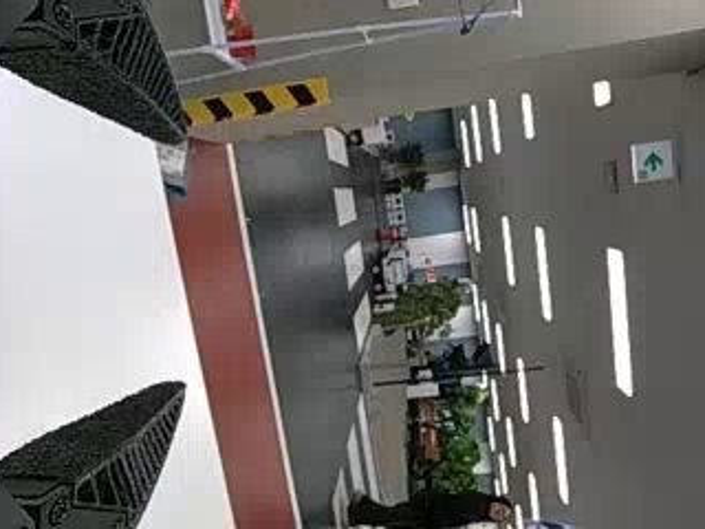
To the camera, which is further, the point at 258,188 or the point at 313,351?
the point at 313,351

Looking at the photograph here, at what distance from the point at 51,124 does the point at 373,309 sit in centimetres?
887.6

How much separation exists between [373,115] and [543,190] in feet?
13.24

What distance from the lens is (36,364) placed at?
0.39 m

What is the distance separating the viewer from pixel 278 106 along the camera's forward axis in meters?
2.09

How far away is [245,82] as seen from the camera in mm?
2058

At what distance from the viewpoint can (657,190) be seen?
3074 millimetres

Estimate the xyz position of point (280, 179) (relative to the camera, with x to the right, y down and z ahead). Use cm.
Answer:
(-62.7, -75.1, 424.9)

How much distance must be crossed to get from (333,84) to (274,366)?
216.5cm

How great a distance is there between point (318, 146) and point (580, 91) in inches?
122.39

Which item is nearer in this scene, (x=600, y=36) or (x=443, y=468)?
(x=600, y=36)

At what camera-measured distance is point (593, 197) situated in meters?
4.21

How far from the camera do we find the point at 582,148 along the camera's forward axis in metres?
4.35

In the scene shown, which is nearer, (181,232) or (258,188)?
(181,232)

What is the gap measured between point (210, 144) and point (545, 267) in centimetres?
484.0

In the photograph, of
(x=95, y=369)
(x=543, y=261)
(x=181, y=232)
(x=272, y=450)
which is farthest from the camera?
(x=543, y=261)

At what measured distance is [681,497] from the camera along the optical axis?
328.6 centimetres

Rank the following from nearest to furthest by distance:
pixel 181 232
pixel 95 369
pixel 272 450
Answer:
pixel 95 369, pixel 181 232, pixel 272 450

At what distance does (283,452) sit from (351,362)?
298.0cm

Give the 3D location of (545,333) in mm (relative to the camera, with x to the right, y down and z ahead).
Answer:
(2809, 1010, 6818)

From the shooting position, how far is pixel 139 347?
20.18 inches

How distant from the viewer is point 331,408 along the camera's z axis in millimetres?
4924

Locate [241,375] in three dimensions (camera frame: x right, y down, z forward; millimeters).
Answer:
(-671, 676, 2928)
